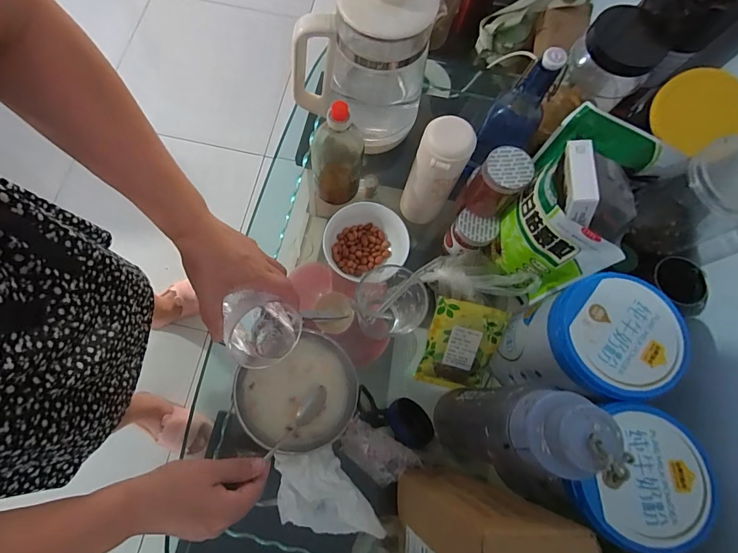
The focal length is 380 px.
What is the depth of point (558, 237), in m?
0.461
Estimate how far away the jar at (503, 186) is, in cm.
50.5
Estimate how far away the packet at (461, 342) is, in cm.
53.0
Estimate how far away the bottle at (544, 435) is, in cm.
40.1
